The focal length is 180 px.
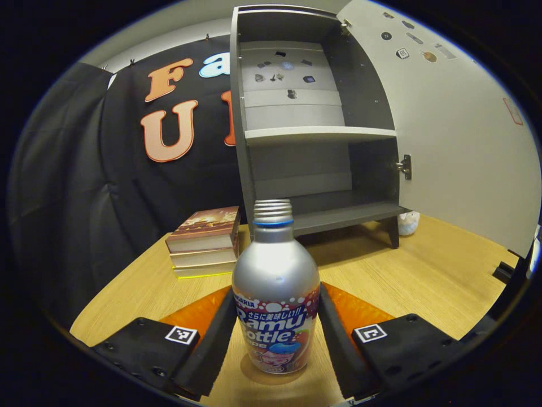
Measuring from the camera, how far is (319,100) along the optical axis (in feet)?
1.84

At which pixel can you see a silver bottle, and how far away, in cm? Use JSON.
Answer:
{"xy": [275, 282], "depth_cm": 9.6}

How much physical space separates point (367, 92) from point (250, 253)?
57.6 cm

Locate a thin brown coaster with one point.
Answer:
(252,375)

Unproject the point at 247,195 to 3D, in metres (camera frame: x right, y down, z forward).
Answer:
(-0.043, -0.017, 0.328)

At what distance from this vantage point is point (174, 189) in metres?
0.79

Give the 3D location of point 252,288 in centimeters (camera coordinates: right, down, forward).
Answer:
(-1.2, 5.7, 9.8)

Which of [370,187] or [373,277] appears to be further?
[370,187]

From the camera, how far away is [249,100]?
1.791 feet

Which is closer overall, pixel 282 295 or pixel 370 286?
pixel 282 295

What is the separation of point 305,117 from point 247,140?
37.3cm

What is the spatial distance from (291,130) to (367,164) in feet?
1.06

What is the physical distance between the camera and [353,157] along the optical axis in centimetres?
57.6

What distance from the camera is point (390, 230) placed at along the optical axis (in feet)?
1.29

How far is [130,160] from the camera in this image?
736 mm

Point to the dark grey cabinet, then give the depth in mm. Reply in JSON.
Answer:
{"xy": [310, 134], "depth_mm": 327}

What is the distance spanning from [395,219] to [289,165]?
0.38 metres

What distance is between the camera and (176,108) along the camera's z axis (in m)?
0.69

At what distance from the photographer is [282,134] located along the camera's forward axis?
304 mm

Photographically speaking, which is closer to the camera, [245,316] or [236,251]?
[245,316]
